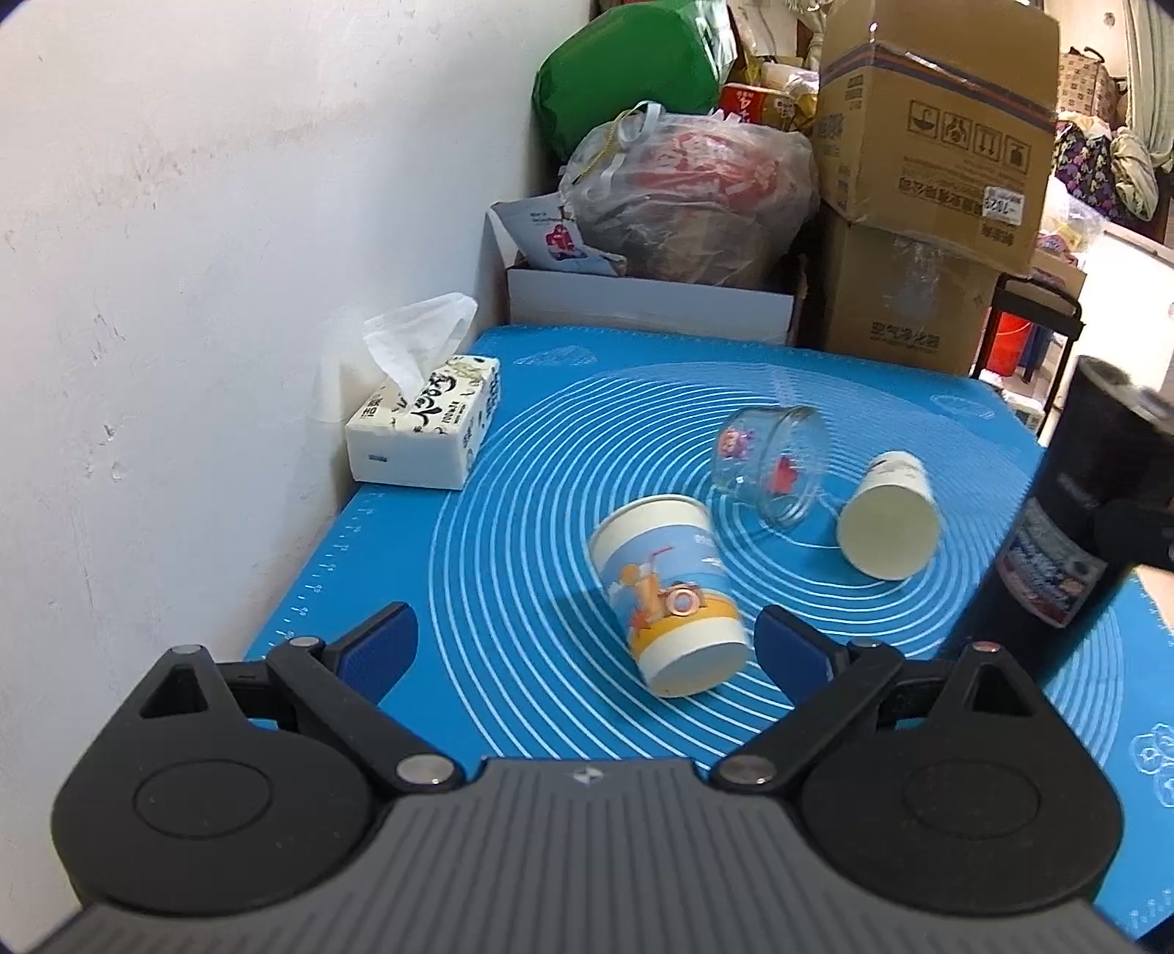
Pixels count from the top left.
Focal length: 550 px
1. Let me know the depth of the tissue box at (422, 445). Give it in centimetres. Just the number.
37.3
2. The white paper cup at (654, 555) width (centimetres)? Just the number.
5.6
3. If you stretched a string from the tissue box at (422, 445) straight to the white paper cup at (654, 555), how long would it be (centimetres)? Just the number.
19.6
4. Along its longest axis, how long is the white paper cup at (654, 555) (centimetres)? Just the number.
10.0
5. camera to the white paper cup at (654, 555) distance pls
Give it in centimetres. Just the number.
26.0
